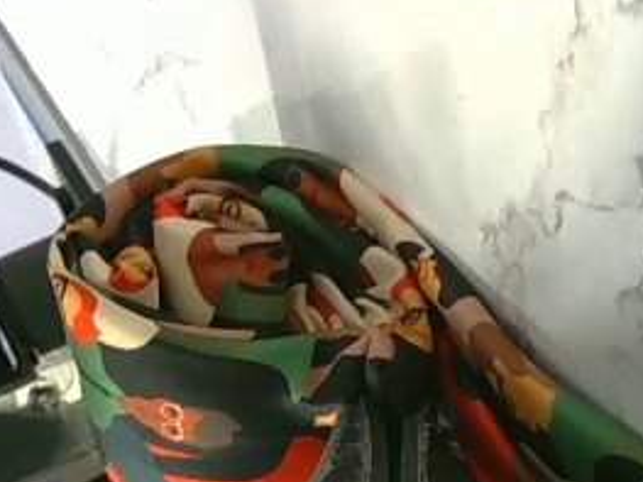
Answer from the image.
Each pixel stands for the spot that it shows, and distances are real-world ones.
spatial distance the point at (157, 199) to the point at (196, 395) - 4 centimeters.
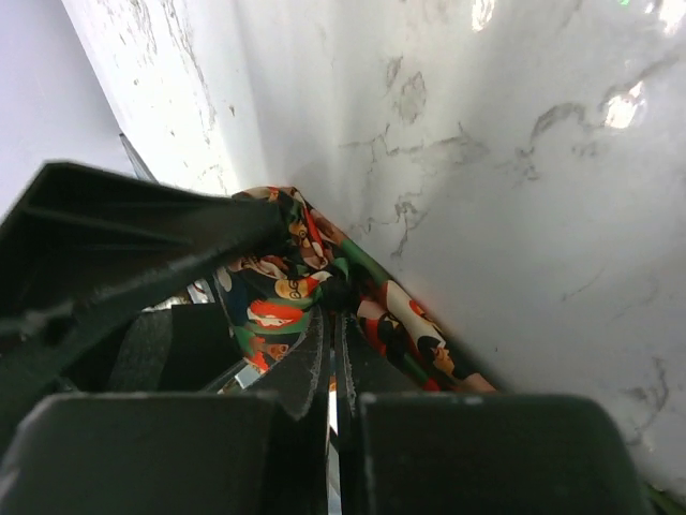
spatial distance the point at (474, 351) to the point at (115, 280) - 10 centimeters.
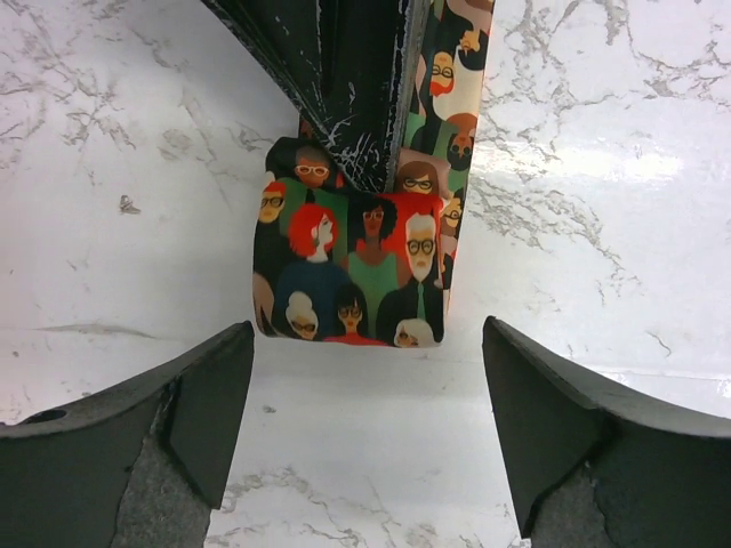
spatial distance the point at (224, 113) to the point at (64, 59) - 7 centimeters.
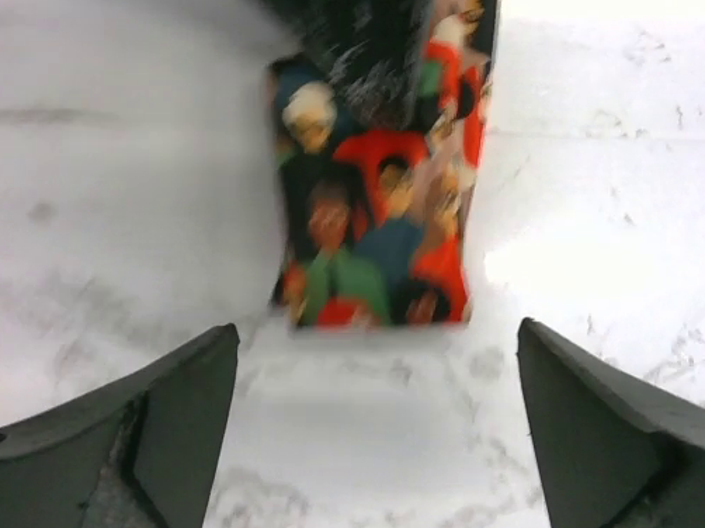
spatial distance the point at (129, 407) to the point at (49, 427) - 1 centimeter.
